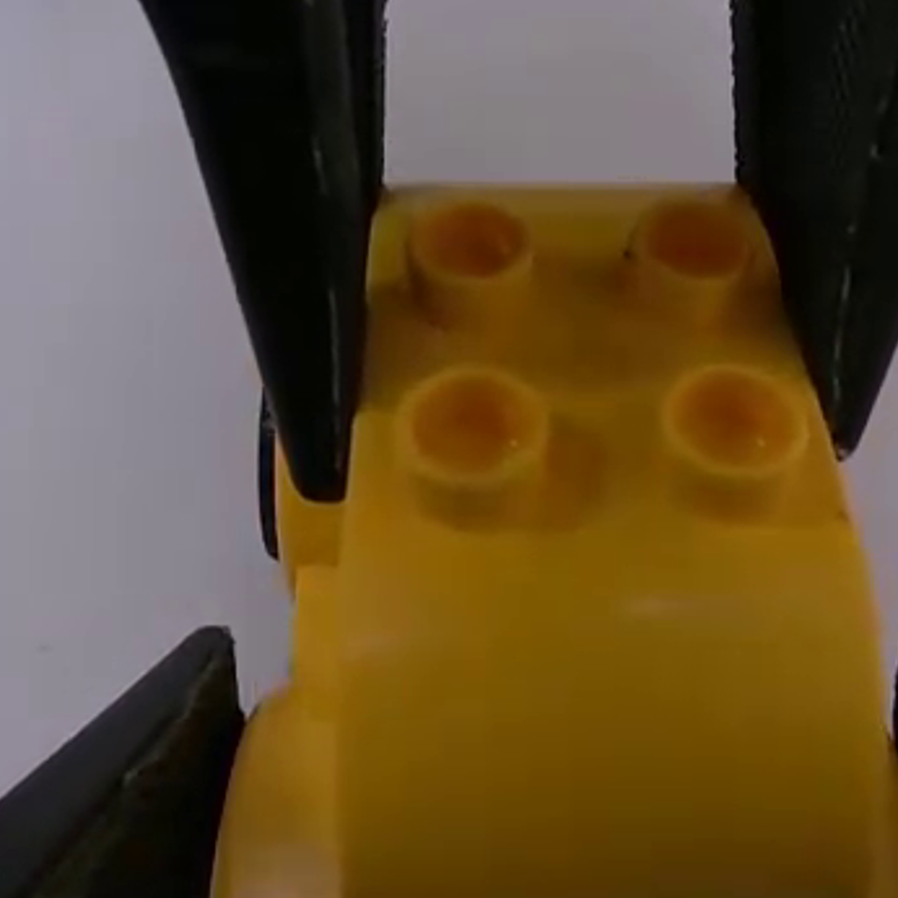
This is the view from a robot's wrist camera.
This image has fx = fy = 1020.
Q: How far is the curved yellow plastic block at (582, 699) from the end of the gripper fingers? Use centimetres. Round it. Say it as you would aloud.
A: Four centimetres
